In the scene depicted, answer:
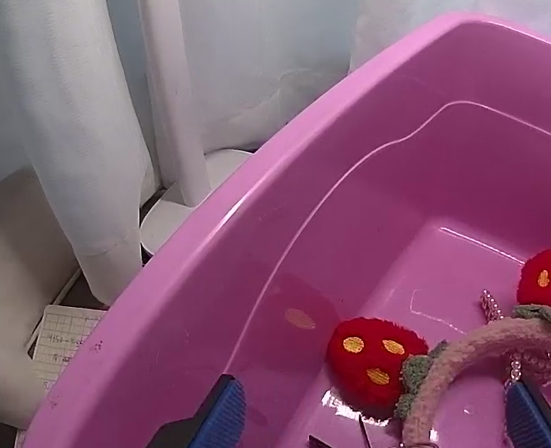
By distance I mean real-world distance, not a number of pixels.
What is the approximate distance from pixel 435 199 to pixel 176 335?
275 mm

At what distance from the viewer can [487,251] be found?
13.61 inches

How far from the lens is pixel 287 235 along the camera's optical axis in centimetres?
17.9

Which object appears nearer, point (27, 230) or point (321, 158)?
point (321, 158)

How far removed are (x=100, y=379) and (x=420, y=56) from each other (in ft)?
0.699

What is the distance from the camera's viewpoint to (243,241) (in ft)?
0.500

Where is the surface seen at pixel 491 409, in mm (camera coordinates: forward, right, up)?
(257, 147, -130)

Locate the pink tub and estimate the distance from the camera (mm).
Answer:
[518, 163], 291 mm

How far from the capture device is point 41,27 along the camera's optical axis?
0.181 metres

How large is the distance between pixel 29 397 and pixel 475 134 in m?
0.392

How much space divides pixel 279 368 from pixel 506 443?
17.0cm

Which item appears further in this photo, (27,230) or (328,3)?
(328,3)

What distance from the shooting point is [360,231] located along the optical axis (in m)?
0.252

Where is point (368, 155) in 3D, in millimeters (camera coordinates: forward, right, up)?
(220, 47, 36)

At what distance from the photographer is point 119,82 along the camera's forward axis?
27.3 cm

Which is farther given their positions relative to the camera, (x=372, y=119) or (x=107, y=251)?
(x=107, y=251)

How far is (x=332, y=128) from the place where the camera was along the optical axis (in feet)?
0.577

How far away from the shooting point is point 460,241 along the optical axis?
0.355 metres
